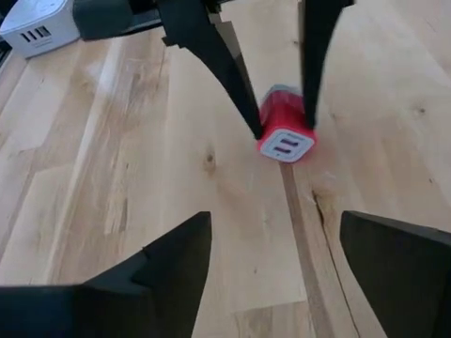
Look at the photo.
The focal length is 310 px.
hand lined up w/ the red USB wall charger to within 3.7cm?
Answer: yes
Is the red USB wall charger still farther away than 4cm along the line the tool tip is pointing?
Answer: yes
